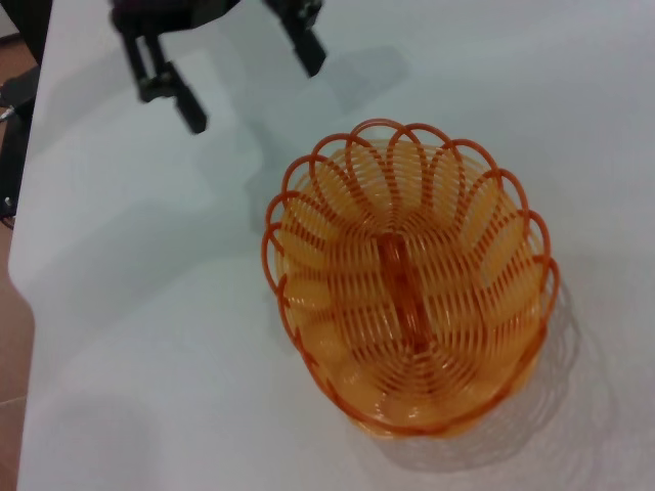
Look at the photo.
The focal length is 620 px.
1. How far is the spot at pixel (278, 40) from where the picture was taken? Reply in plain English.
In camera coordinates, the spot at pixel (278, 40) has a depth of 20.8 inches.
2. How far does the camera sit from the spot at pixel (64, 304)? Reply in plain English.
The spot at pixel (64, 304) appears at a camera distance of 15.2 inches.
3. Which of these two is further from the camera: the spot at pixel (5, 27), the spot at pixel (156, 229)? Reply in plain English.
Ranking the spot at pixel (5, 27) and the spot at pixel (156, 229) by depth, the farther comes out as the spot at pixel (5, 27).
4. How far back from the lens is the spot at pixel (202, 226)? Reply in plain English.
The camera is separated from the spot at pixel (202, 226) by 16.1 inches.
5. what depth is the spot at pixel (386, 207) at
Reply in plain English.
The distance from the camera to the spot at pixel (386, 207) is 13.9 inches.
